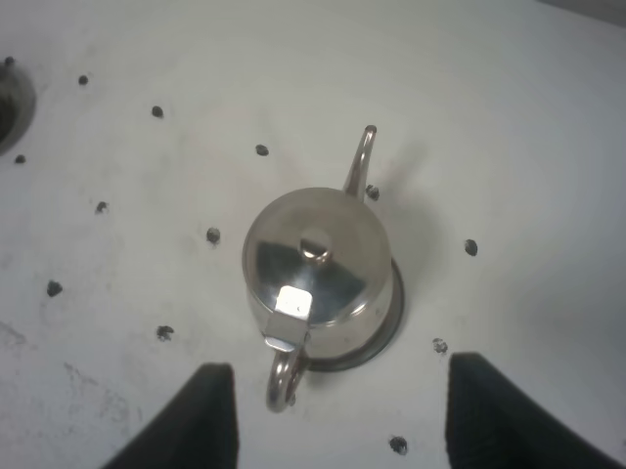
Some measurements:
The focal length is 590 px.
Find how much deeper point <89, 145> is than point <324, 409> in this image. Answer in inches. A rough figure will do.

approximately 3in

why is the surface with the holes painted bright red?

it isn't, it's whitish grey

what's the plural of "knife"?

knives

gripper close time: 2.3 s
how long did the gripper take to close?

2.3 s

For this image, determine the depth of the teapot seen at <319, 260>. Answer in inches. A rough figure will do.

approximately 11in

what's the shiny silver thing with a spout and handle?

a metal teapot

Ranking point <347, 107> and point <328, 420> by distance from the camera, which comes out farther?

point <347, 107>

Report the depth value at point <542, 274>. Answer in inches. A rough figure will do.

approximately 15in

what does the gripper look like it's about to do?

probably grasp the metal pot

